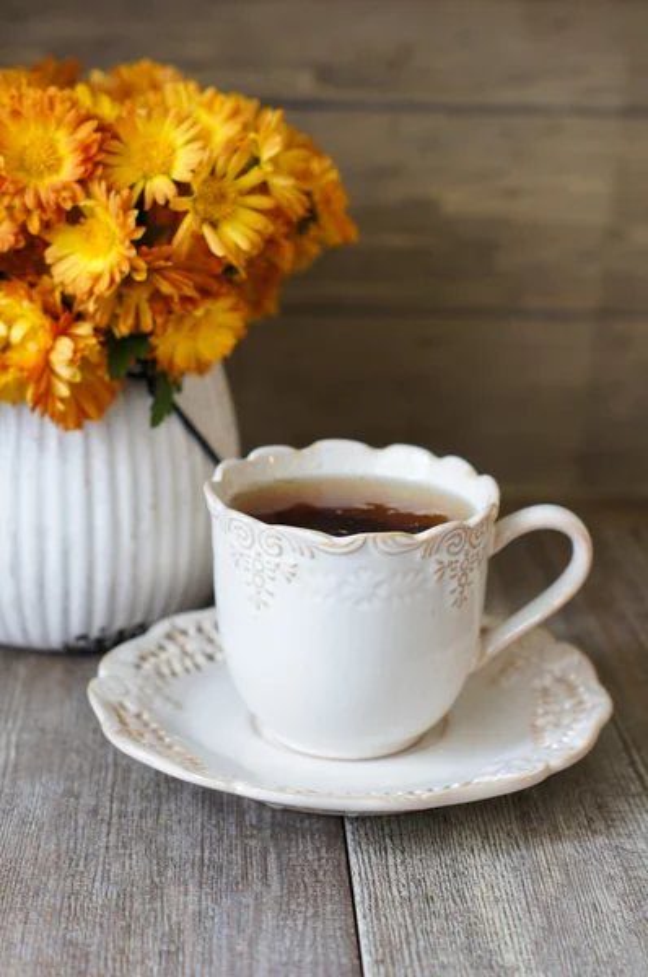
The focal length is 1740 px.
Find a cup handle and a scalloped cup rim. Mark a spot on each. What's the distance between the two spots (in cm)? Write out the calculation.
Cup handle: at (552, 590), depth ≈ 53.8 cm
Scalloped cup rim: at (357, 448), depth ≈ 56.2 cm
Difference across the image ≈ 7.5 cm
Depth difference = 56.2 − 53.8 = 2.4 cm
Total distance = √(difference across the image² + depth difference²) = √(7.5² + 2.4²) = 7.9 cm
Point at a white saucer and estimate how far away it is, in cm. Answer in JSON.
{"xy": [440, 769], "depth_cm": 51.6}
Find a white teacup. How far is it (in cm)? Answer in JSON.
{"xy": [365, 600], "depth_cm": 49.6}
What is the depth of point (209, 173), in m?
0.531
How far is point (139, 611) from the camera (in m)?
0.597
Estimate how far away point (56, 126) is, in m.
0.525
